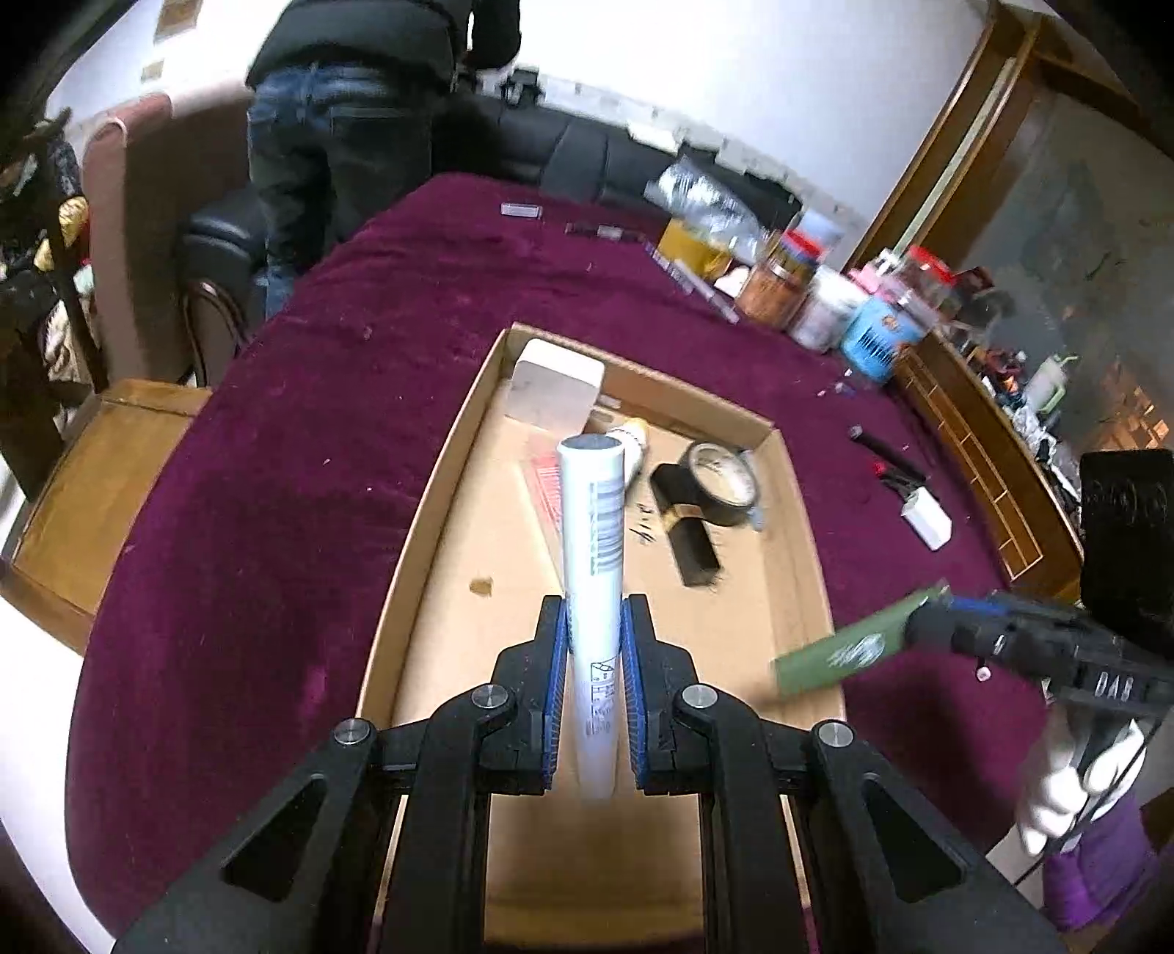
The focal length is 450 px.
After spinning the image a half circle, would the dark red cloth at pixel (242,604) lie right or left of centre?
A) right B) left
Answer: A
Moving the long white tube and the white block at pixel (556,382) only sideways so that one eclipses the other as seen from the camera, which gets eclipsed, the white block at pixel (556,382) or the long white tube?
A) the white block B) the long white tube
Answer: A
